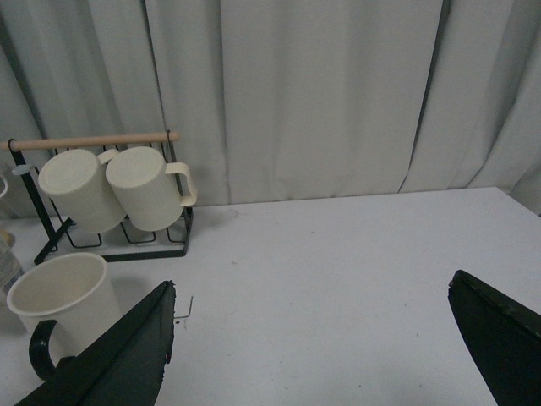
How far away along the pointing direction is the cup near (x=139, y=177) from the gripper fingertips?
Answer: 12.2 inches from the fingertips.
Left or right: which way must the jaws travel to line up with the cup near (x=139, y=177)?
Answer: left
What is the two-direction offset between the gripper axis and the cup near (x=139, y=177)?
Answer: The gripper should go 6.9 inches to the left and 4.3 inches down.
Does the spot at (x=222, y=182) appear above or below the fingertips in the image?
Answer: The spot at (x=222, y=182) appears above the fingertips in the image.
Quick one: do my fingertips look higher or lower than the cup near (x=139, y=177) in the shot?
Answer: The fingertips are lower in the shot.
